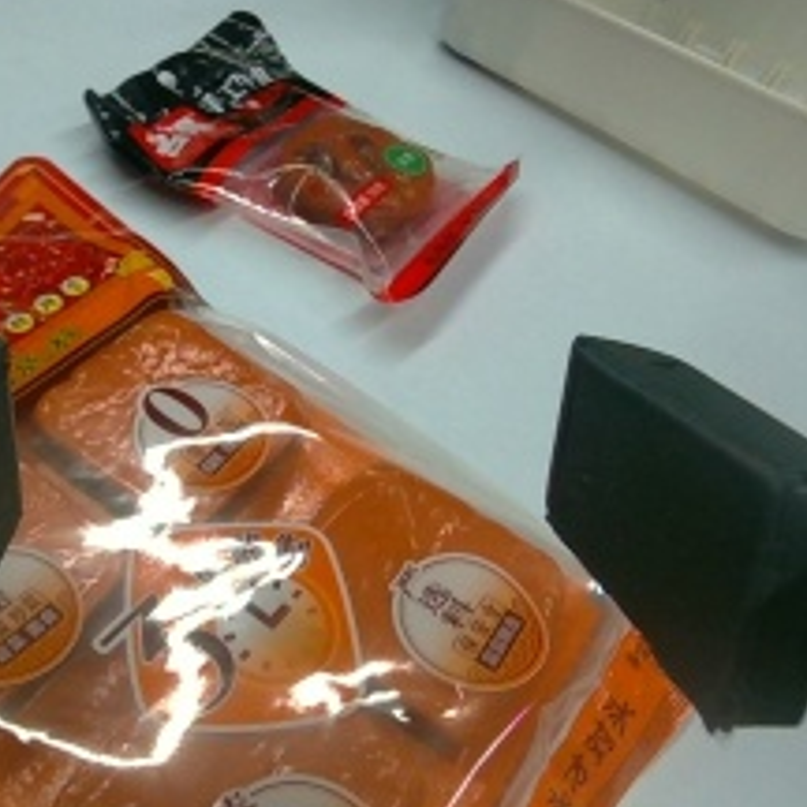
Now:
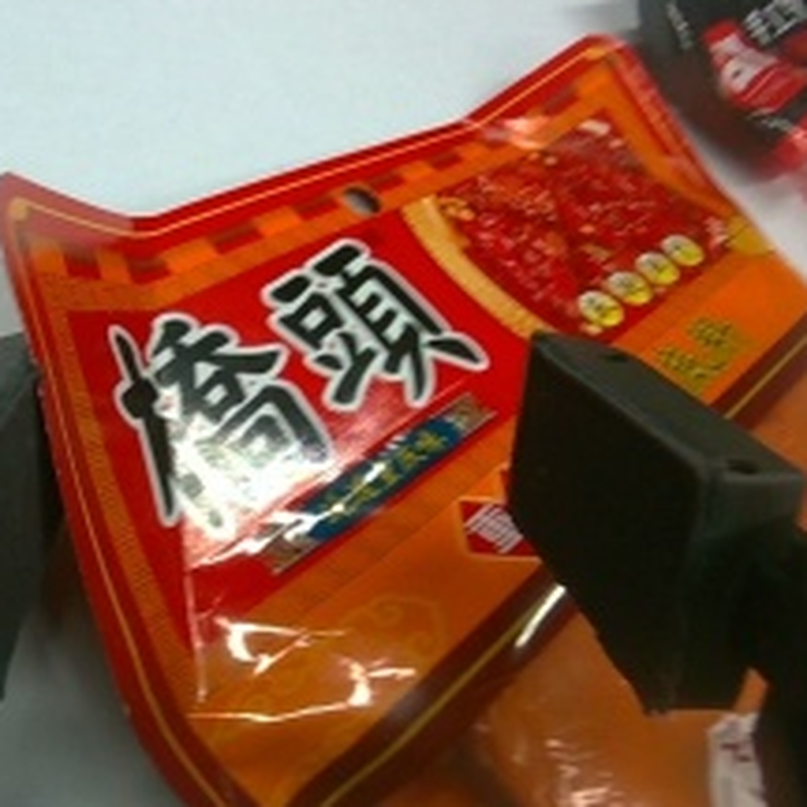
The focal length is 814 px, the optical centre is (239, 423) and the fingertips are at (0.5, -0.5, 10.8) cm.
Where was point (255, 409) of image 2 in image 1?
out of view
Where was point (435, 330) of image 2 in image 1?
out of view
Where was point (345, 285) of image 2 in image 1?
out of view
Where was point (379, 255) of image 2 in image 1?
out of view
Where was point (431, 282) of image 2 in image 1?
out of view
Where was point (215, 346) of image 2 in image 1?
out of view
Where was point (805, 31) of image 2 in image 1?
[259, 94]
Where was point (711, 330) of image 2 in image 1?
[62, 336]
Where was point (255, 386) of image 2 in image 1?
out of view
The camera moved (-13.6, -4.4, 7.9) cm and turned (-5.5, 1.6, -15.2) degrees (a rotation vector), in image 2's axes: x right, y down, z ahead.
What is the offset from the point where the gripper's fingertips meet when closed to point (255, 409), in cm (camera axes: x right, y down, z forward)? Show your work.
Match in image 1: out of view, so can't triangulate
Depth: about 11.9 cm
Right of the camera = (x - centre x) * depth / focal length = (255 - 239) * 11.9 / 814 = 0.2 cm
Down from the camera = (y - centre y) * depth / focal length = (409 - 423) * 11.9 / 814 = -0.2 cm
Offset = (right, down, depth) - fingertips = (0.2, -0.2, 11.9) - (0.5, -0.5, 10.8) = (-0.3, 0.3, 1.1) cm
Would the fingertips close on that exact spot? maybe
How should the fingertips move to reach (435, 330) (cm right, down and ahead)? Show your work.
Match in image 1: out of view, so can't triangulate
Depth: about 13.8 cm
Right of the camera = (x - centre x) * depth / focal length = (435 - 239) * 13.8 / 814 = 3.3 cm
Down from the camera = (y - centre y) * depth / focal length = (330 - 423) * 13.8 / 814 = -1.6 cm
Offset = (right, down, depth) - fingertips = (3.3, -1.6, 13.8) - (0.5, -0.5, 10.8) = (2.8, -1.1, 3.0) cm
Would the fingertips close on that exact spot? no
